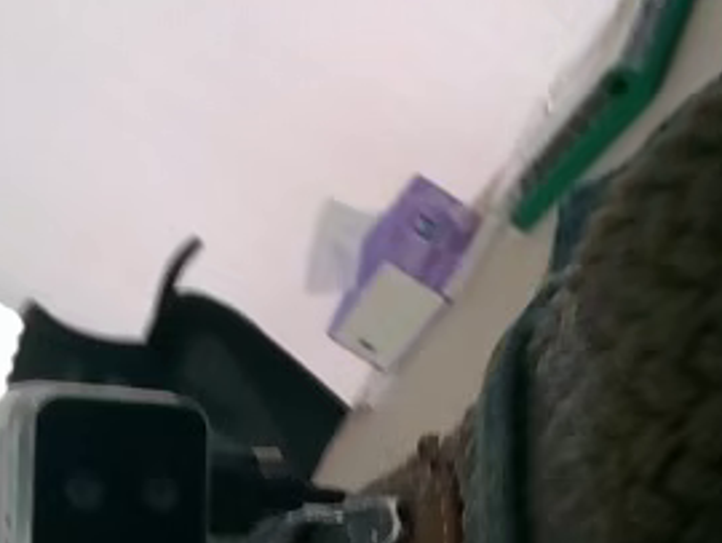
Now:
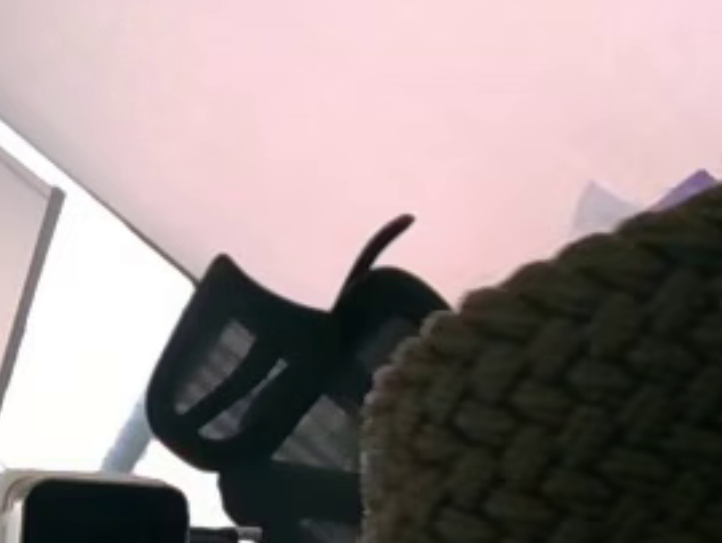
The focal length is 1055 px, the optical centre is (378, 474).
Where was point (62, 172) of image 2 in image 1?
out of view
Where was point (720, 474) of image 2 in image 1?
moved
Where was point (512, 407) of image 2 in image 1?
moved
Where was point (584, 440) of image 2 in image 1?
moved
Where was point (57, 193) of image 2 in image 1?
out of view
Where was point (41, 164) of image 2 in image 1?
out of view
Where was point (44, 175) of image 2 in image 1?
out of view
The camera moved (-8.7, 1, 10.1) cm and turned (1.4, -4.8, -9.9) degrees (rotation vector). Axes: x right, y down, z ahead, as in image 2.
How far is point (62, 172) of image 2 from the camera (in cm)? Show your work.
Same point in image 1: out of view, so can't triangulate
Depth by eye: about 146.6 cm
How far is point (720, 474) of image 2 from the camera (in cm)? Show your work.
Same point in image 1: it moved, so can't triangulate
Depth by eye: about 7.8 cm
